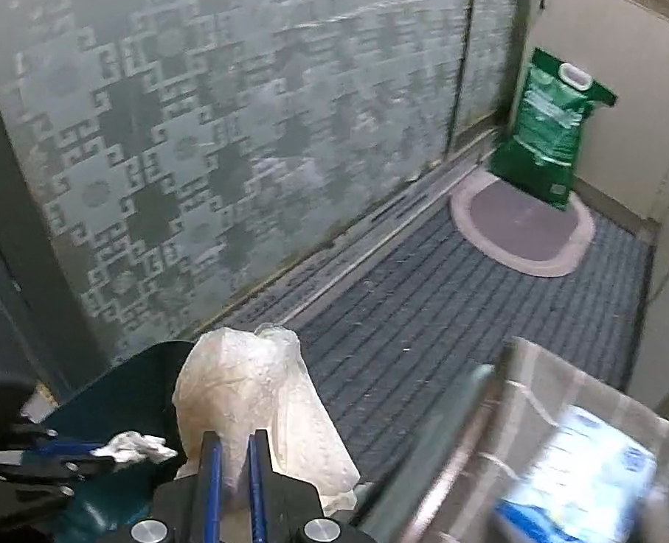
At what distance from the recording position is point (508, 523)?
0.523 feet

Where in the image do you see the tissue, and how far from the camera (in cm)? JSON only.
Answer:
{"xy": [136, 446], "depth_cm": 31.9}

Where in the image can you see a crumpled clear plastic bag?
[258, 396]

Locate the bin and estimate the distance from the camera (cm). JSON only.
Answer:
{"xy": [125, 389], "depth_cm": 41.3}

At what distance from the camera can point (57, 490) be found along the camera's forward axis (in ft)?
0.709

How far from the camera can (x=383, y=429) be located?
2.260 ft

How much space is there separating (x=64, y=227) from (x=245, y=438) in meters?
0.338

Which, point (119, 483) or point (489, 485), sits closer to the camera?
point (489, 485)

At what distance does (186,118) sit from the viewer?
0.426 m

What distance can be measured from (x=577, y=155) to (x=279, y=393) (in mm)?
1425

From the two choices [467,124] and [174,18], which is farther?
[467,124]

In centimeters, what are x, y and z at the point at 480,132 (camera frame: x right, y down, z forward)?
(46.3, -42.7, 130.6)

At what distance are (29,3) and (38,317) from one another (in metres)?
0.294

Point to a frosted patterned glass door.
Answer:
(236, 50)

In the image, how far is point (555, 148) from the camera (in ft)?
3.840

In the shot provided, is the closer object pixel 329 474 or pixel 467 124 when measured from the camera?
pixel 329 474

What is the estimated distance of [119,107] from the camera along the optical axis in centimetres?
35.5

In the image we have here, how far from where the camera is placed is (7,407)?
17.3 cm

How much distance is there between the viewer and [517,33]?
1218 mm

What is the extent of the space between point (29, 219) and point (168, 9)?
22.8 centimetres

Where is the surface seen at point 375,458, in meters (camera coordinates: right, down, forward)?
(0.072, 0.281, 0.650)
